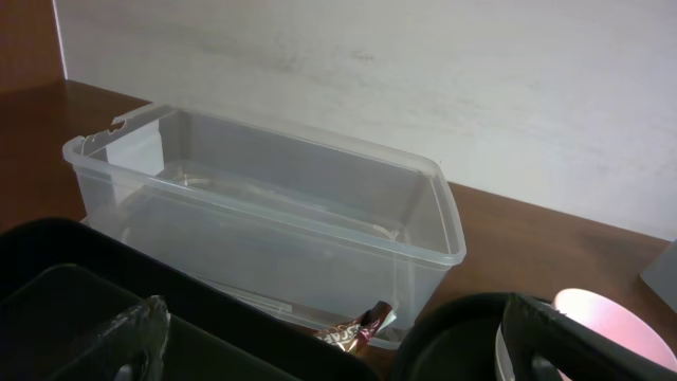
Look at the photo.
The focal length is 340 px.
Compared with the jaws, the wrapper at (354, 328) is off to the right.
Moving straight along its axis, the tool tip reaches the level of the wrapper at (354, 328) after 4.7 inches.
